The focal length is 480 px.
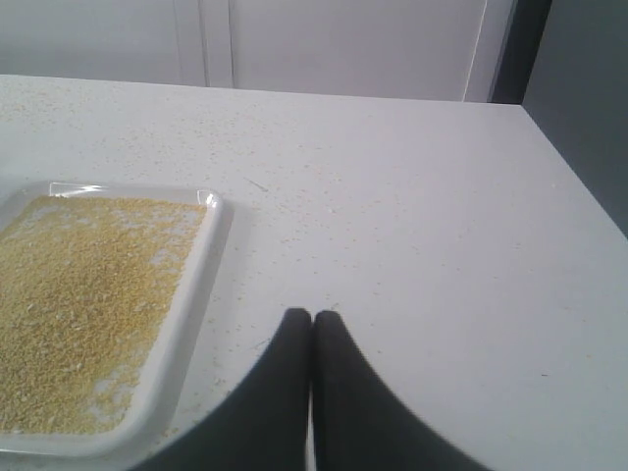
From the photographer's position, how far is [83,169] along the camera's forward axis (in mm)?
523

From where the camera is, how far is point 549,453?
0.920ft

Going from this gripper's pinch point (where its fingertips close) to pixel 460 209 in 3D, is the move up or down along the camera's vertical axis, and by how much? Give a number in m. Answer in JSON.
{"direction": "up", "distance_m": 0.037}

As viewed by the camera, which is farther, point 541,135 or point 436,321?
point 541,135

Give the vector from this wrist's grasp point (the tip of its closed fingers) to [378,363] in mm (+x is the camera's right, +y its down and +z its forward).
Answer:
(45, 69, 209)

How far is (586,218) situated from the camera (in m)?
0.474

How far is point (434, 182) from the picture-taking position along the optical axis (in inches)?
20.60

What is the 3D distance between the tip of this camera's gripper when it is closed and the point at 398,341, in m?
0.239

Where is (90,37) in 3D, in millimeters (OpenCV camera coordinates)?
(-350, -278, 769)

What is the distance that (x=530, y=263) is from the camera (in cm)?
41.7

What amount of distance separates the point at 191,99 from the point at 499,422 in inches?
22.32

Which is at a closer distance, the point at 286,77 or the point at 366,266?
the point at 366,266

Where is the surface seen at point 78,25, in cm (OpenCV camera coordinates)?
(-36.4, -29.5, 76.0)

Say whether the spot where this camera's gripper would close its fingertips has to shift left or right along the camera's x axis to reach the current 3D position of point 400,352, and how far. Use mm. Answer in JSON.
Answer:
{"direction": "right", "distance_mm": 62}

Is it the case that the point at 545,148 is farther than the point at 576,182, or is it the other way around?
the point at 545,148

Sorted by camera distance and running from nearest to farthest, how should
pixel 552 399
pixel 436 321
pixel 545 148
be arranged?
pixel 552 399, pixel 436 321, pixel 545 148

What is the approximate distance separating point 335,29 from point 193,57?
229mm

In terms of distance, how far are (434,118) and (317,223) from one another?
0.965ft

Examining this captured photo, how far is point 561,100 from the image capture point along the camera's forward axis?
61.4cm

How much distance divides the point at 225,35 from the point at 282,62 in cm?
9.7

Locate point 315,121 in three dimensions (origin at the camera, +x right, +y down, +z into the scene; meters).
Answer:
(0.003, -0.124, 0.642)

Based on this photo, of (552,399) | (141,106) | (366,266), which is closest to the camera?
(552,399)

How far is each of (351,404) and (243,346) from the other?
0.901 ft

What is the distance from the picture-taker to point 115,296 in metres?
0.349

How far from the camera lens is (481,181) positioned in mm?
528

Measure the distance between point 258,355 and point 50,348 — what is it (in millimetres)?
136

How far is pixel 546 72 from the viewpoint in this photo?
2.185 ft
